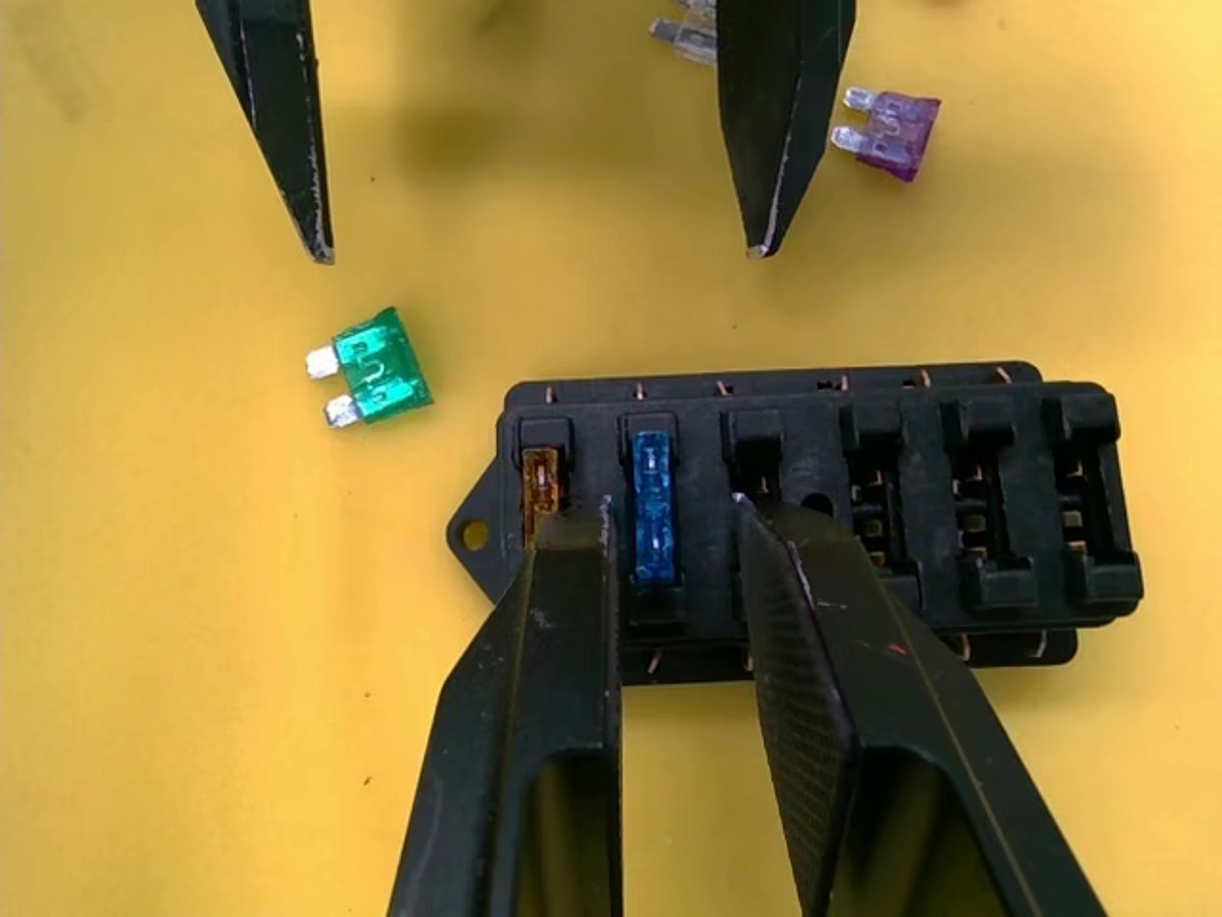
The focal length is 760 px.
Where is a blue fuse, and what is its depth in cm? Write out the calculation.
Pixel: (652, 447)
Endpoints: (652, 432), (655, 585)
Size in pixels = √((655 - 652)² + (585 - 432)²) = 153 px
Actual size ≈ 2.1 cm
Depth = focal length × actual size / size in pixels = 760 × 2.1 / 153 = 10.4 cm
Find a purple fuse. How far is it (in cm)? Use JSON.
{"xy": [892, 142], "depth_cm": 14.5}
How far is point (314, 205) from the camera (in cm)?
10.7
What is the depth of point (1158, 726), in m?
0.125
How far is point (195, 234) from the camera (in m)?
0.135
